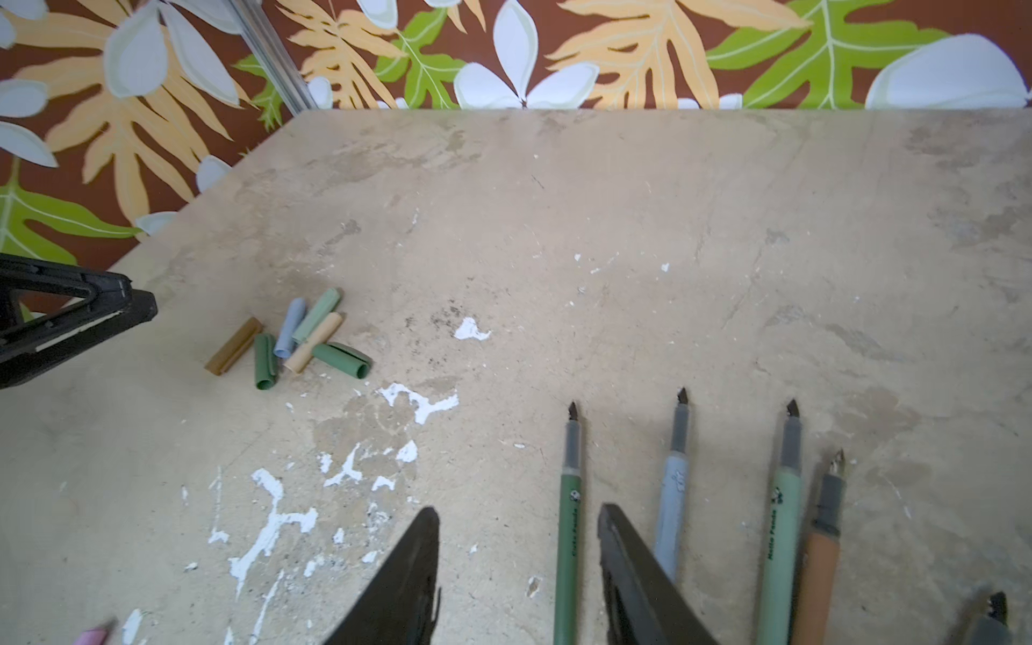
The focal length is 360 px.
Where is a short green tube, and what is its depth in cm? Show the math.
Pixel: (266, 366)
Edges: (265, 332), (267, 389)
Size in the image = √((267 − 265)² + (389 − 332)²) = 57 px
Real size ≈ 5.2 cm
Distance = focal length × real size ÷ size in the image = 360 × 5.2 ÷ 57 = 32.8 cm
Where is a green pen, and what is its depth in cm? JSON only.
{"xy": [782, 529], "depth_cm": 17.4}
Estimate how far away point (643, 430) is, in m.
0.222
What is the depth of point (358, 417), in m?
0.272
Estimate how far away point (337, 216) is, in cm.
43.9
